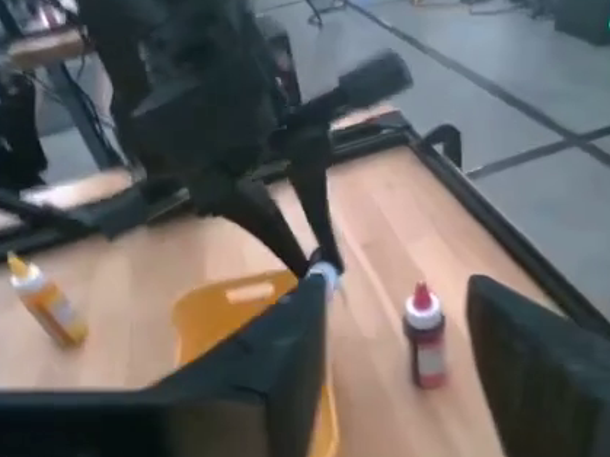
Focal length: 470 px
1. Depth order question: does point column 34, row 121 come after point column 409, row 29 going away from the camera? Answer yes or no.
no
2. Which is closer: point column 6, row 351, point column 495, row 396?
point column 495, row 396
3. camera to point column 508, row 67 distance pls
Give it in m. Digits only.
2.94
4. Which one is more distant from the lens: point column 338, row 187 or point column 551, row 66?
point column 551, row 66
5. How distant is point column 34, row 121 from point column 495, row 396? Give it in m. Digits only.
2.42
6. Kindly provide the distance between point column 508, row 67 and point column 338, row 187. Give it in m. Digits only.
2.75
